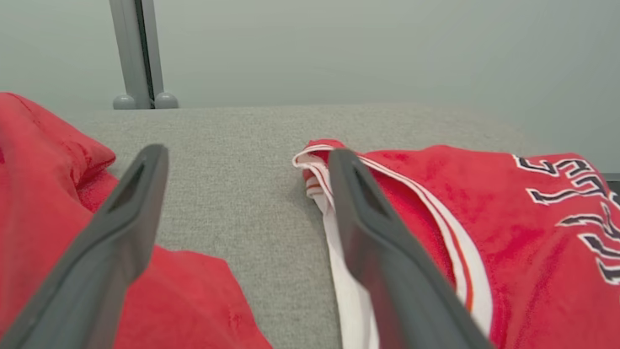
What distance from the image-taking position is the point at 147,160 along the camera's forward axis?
0.09 meters

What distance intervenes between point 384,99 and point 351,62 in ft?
0.31

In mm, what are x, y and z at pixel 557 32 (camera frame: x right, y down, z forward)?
(393, -228, 685)

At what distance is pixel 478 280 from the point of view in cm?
21.2

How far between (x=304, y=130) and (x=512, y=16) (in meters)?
0.48

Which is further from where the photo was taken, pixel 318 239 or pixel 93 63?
pixel 93 63

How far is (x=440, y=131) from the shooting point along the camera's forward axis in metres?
0.39

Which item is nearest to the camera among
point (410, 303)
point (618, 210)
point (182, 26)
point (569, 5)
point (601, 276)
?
point (410, 303)

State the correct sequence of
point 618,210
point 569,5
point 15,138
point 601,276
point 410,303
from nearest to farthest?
point 410,303
point 15,138
point 601,276
point 618,210
point 569,5

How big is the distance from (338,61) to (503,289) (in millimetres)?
518

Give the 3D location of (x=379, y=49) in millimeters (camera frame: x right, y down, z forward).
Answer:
(111, -203, 666)

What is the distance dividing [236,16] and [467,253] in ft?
1.67

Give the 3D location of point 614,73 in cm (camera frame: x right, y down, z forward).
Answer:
(51.5, -17.3, 74.3)

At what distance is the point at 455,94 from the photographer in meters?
0.73

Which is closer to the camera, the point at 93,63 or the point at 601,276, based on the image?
the point at 601,276

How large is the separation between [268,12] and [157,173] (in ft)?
1.88

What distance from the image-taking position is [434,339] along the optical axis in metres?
0.07

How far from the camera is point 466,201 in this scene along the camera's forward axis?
25.3 cm

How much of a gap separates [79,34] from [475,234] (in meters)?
0.60

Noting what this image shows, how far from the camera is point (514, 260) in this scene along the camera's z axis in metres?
0.23

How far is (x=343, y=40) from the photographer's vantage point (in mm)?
649

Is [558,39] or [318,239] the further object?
[558,39]

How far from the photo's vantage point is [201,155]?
0.32m
